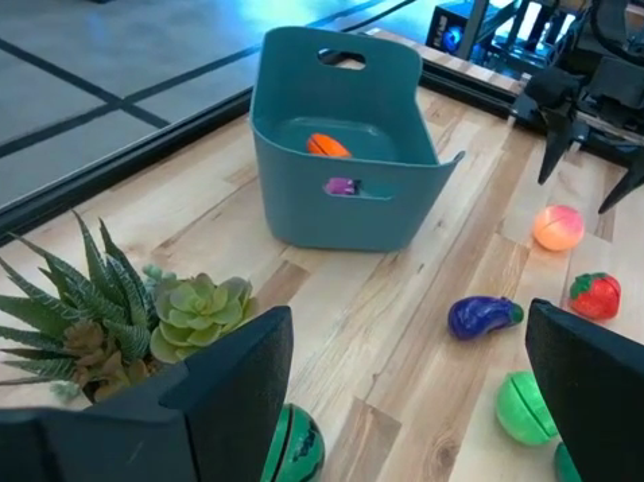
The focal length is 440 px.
distance from fingertips to the orange carrot at [326, 143], in centimetres? Number only.
Answer: 43.0
